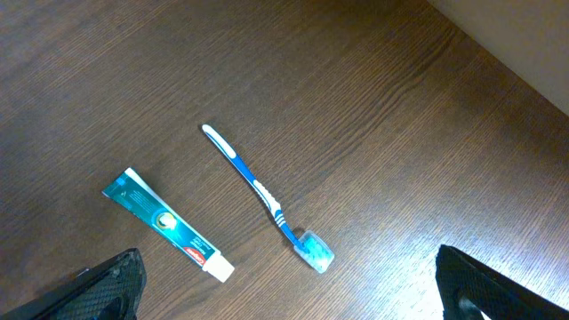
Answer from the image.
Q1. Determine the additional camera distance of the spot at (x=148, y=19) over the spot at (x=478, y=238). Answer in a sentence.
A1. Subtracting the depth of the spot at (x=478, y=238) from that of the spot at (x=148, y=19) gives 1.8 inches.

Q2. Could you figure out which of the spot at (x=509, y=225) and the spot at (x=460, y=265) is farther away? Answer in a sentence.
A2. Between the spot at (x=509, y=225) and the spot at (x=460, y=265), the object deeper in the scene is the spot at (x=509, y=225).

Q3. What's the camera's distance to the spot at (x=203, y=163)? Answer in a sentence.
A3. The camera sees the spot at (x=203, y=163) at a depth of 11.8 inches.

